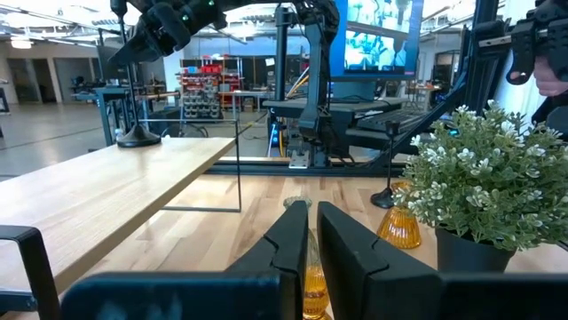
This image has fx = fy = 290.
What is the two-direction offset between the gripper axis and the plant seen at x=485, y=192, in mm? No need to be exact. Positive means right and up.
(175, -62)

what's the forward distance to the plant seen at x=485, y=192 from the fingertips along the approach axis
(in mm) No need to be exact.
146

